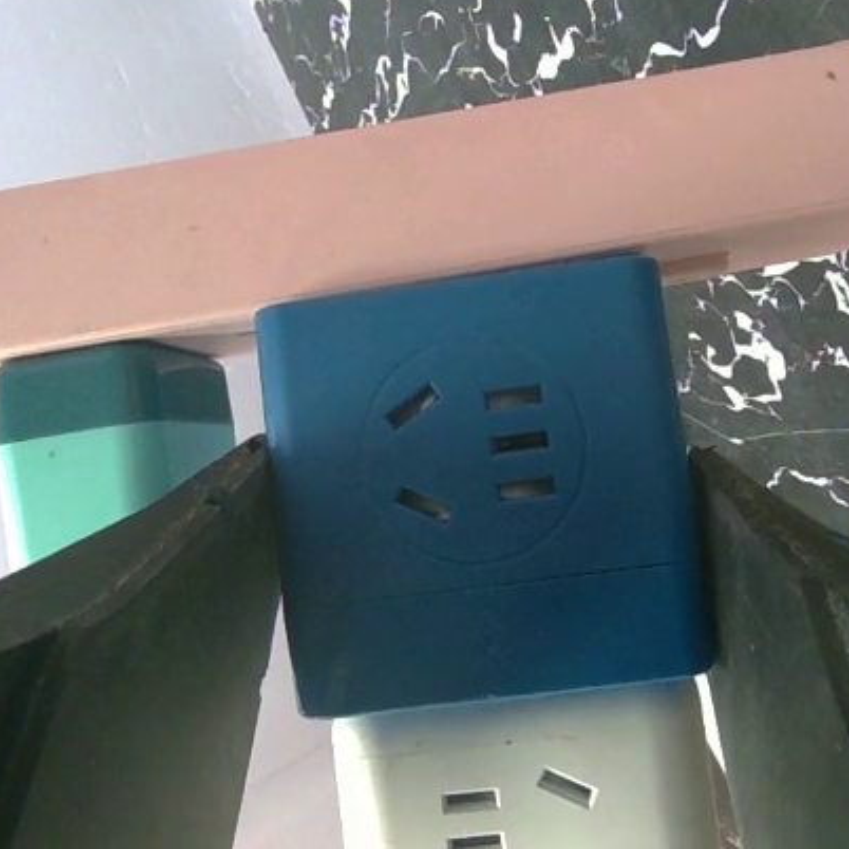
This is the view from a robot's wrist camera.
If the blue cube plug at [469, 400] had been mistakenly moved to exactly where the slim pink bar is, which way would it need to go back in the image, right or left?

Left

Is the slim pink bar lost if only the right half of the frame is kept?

No

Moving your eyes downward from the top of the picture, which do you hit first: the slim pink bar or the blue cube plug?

The slim pink bar

